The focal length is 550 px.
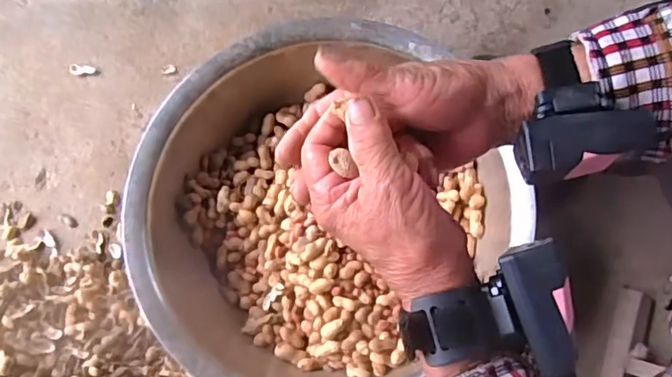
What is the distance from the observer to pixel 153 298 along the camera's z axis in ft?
2.001

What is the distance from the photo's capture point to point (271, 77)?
0.699 metres

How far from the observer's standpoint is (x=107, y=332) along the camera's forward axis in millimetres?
703

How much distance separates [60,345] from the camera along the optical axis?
0.683m

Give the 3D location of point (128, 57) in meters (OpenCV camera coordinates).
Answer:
(-0.306, -0.194, 0.832)

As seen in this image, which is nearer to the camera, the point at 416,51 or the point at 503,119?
the point at 503,119

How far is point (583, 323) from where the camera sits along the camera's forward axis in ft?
2.288

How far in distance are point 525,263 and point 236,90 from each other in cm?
48.6

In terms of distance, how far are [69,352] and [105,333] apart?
45mm

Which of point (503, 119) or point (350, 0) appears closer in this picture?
point (503, 119)

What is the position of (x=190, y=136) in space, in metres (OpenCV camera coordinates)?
(-0.179, -0.064, 0.689)

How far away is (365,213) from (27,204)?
66.5cm

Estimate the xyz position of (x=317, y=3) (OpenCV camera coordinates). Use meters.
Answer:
(-0.028, -0.279, 0.840)

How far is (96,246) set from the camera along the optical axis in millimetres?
757

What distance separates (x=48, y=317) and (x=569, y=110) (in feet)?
2.152

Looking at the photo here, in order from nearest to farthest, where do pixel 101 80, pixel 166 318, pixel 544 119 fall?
pixel 544 119 → pixel 166 318 → pixel 101 80

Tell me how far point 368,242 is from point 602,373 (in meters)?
0.519

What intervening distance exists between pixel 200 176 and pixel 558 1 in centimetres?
56.2

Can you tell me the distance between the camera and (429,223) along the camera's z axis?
0.288m

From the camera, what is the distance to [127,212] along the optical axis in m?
0.629

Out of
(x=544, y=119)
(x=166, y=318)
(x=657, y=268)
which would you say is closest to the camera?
(x=544, y=119)

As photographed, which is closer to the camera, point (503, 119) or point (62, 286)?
point (503, 119)

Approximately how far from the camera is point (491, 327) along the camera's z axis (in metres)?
0.287
